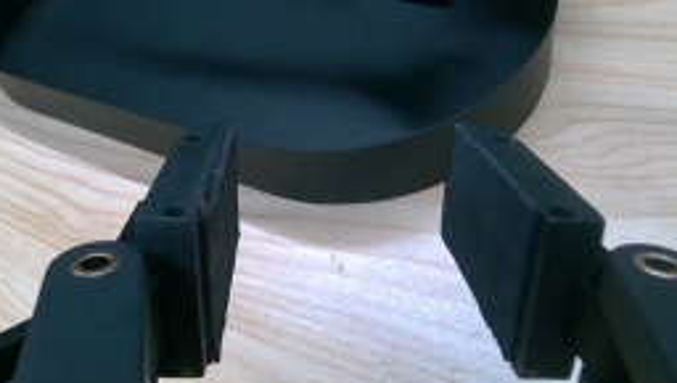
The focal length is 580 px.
Point (318, 96) appears at a camera distance of 231 mm.
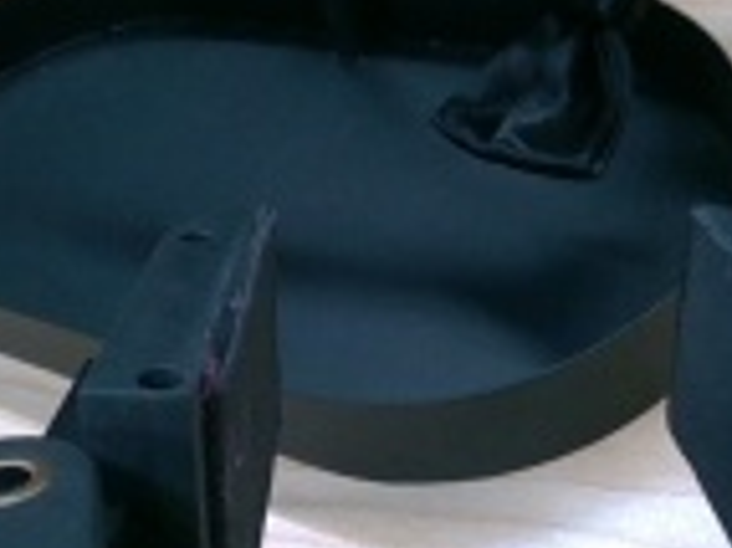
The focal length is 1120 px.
Point (401, 38) appears at a camera distance of 356 mm.
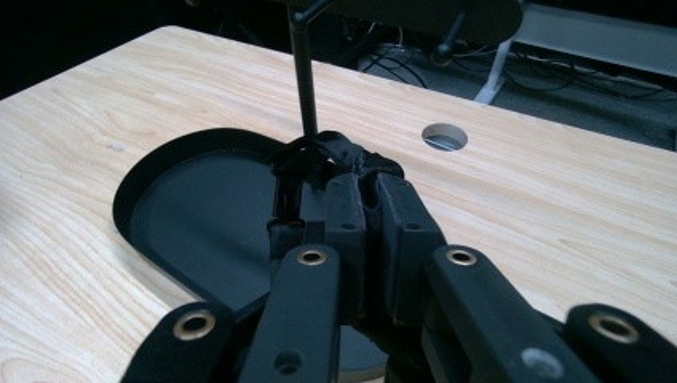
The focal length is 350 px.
Point (257, 83) appears at a camera distance of 474 mm.
